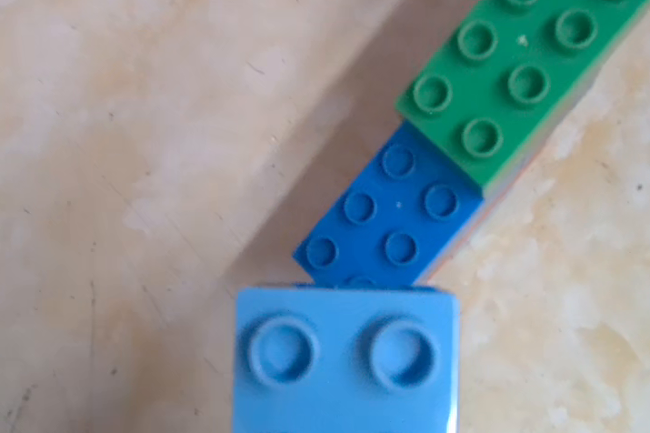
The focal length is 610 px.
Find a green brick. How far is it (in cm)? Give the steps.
Pixel: (510, 72)
Opposite edges: (477, 4), (583, 92)
Span in the image = sqrt((583 - 477)**2 + (92 - 4)**2) = 138 px
True span ~ 3.3 cm
Distance from the camera = focal length * true span / span in the image = 610 * 3.3 / 138 = 14.6 cm
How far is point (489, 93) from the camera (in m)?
0.151
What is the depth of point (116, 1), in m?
0.275
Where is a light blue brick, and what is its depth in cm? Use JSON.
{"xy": [346, 360], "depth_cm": 7.9}
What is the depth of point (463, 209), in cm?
15.8
